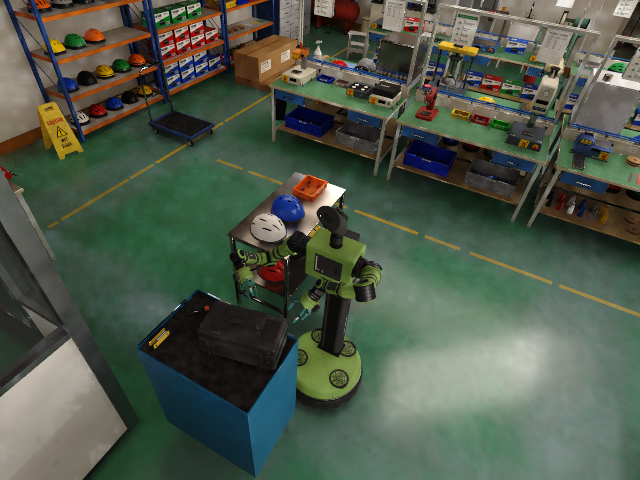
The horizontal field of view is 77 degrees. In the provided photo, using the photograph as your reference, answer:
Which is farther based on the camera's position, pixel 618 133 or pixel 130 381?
pixel 618 133

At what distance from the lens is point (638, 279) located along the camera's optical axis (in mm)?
4008

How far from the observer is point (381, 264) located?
392.8 centimetres

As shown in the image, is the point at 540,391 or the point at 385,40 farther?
the point at 385,40

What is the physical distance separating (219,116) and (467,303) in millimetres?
4448

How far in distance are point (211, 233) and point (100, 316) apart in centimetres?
127.6

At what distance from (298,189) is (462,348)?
1880 mm

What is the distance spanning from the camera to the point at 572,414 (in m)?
2.918

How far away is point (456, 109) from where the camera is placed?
4706mm

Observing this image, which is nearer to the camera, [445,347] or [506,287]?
[445,347]

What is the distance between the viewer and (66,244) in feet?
12.630

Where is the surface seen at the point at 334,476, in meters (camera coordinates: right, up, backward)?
(0.091, -1.487, -2.514)

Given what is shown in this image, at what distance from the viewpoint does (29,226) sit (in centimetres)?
151.5

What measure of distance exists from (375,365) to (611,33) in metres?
8.538

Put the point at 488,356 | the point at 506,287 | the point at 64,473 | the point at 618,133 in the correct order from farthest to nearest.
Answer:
the point at 618,133, the point at 506,287, the point at 488,356, the point at 64,473

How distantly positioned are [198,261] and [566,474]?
3288mm

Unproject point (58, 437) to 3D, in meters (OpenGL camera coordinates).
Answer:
(-1.356, -1.024, -2.074)

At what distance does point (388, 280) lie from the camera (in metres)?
3.777

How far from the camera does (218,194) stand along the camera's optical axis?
459.2 cm

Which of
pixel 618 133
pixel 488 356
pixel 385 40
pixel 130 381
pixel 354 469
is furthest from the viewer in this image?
pixel 385 40

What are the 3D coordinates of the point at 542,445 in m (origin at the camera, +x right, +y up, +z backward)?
(1.524, -1.408, -2.740)

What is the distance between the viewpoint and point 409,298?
11.910ft

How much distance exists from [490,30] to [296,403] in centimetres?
884.6
